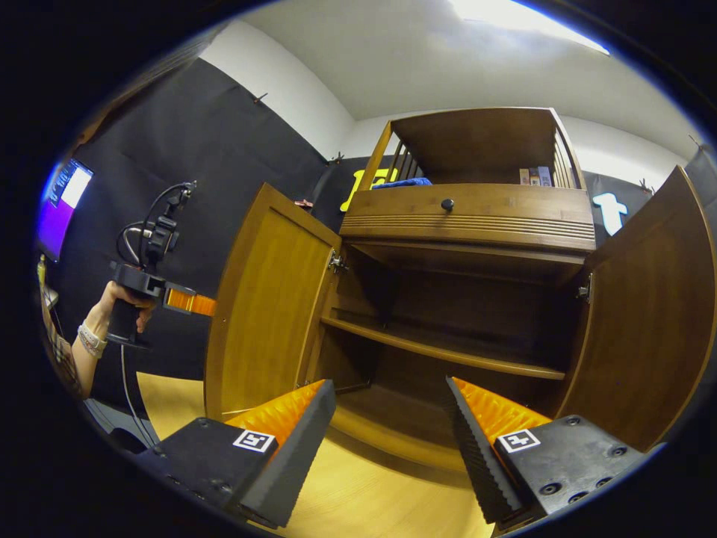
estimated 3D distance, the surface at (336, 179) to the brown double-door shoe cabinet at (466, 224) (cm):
120.6
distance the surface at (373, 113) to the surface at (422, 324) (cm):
259.2
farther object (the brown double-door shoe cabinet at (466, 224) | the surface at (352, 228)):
surface at (352, 228)
